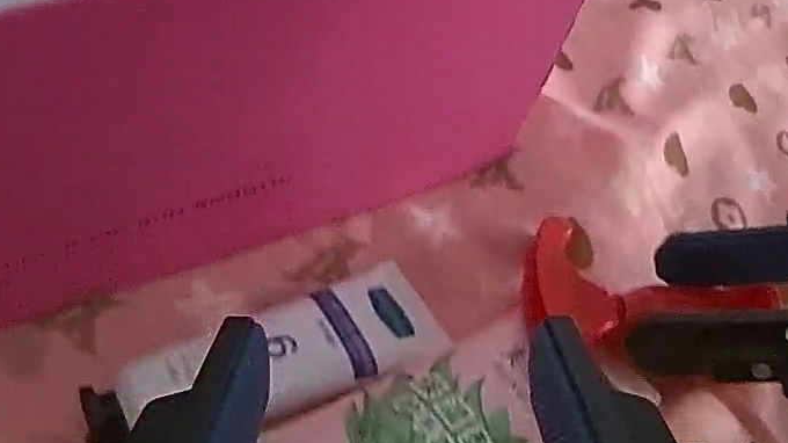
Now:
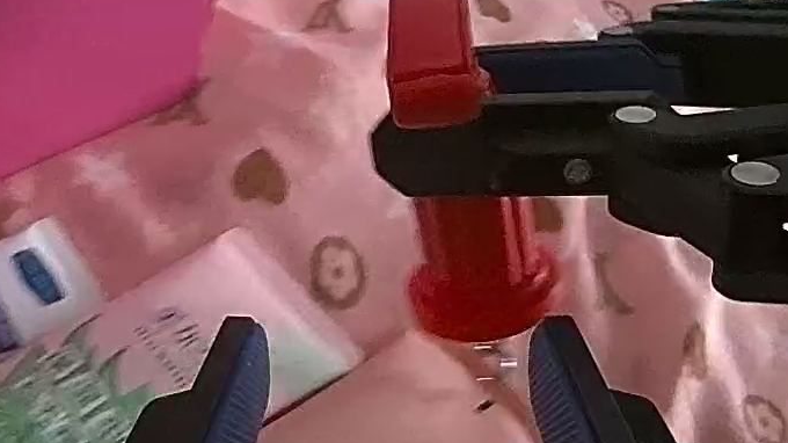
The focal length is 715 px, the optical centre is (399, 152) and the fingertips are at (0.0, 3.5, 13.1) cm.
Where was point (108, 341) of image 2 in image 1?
[467, 372]
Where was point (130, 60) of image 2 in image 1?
[473, 129]
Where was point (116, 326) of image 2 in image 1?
[471, 360]
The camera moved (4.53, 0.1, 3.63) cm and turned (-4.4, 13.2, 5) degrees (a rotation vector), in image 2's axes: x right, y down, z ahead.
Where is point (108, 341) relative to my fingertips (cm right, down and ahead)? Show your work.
Match in image 1: (467, 372)
Lens distortion: too large to triangulate
Estimated depth: about 14.6 cm
Right of the camera: about -6.5 cm
Down from the camera: about 4.2 cm
Offset = (right, down, depth) - fingertips = (-6.5, 4.2, 14.6) - (0.0, 3.5, 13.1) = (-6.5, 0.7, 1.5) cm
If I closed now, would that point be between the fingertips? no
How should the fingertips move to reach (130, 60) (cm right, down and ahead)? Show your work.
Match in image 1: (473, 129)
Lens distortion: too large to triangulate
Estimated depth: about 19.3 cm
Right of the camera: about -7.7 cm
Down from the camera: about -2.6 cm
Offset = (right, down, depth) - fingertips = (-7.7, -2.6, 19.3) - (0.0, 3.5, 13.1) = (-7.7, -6.1, 6.2) cm
If I closed now, would that point be between the fingertips? no
